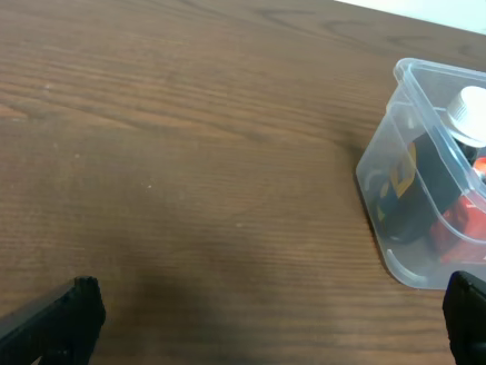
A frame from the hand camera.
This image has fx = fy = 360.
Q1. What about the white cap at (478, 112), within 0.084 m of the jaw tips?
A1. no

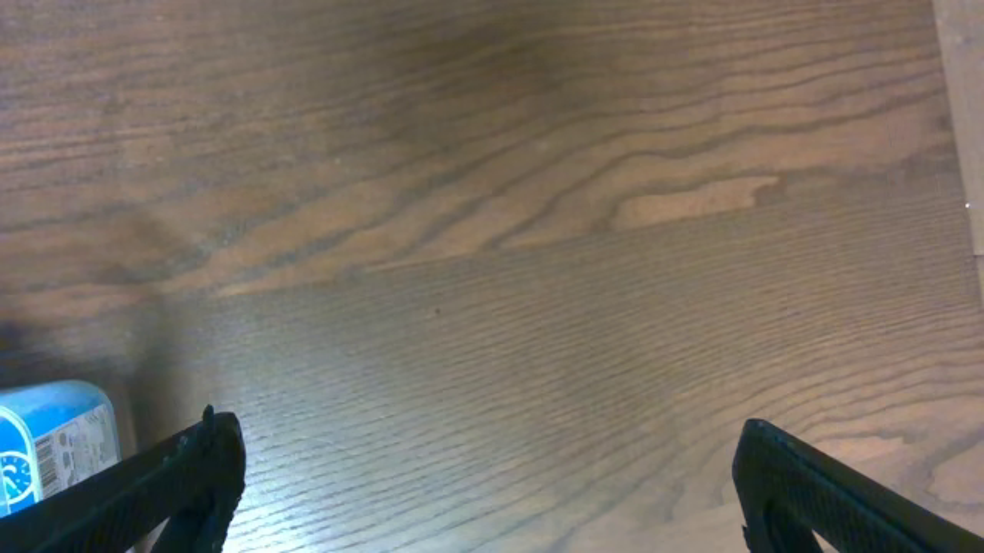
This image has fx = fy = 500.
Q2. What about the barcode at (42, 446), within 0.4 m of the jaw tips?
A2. yes

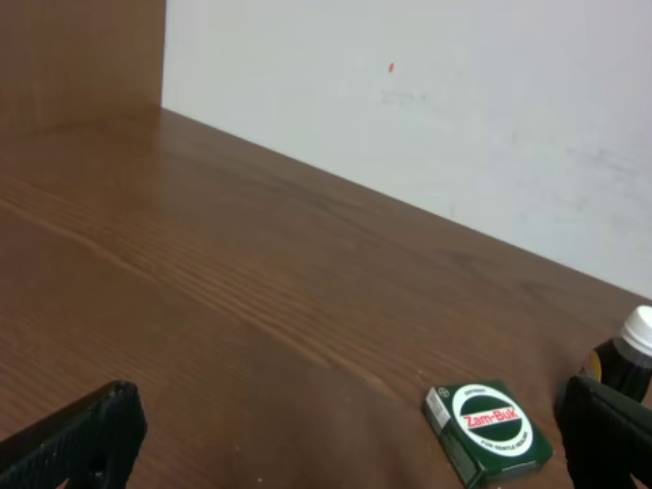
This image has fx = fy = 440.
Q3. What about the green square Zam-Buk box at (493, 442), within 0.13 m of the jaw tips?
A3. no

